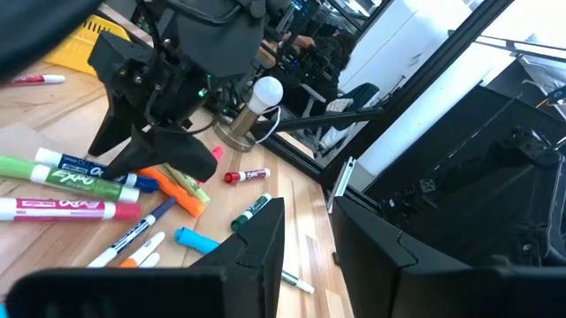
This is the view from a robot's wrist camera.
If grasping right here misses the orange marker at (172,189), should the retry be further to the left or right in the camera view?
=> left
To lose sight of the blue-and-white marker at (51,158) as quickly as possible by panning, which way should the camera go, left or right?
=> right
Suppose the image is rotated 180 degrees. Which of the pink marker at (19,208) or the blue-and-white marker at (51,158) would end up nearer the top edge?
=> the pink marker
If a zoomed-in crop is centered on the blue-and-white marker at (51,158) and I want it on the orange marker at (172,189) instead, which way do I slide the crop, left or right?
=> right
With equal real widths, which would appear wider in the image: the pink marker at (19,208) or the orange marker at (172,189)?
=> the pink marker
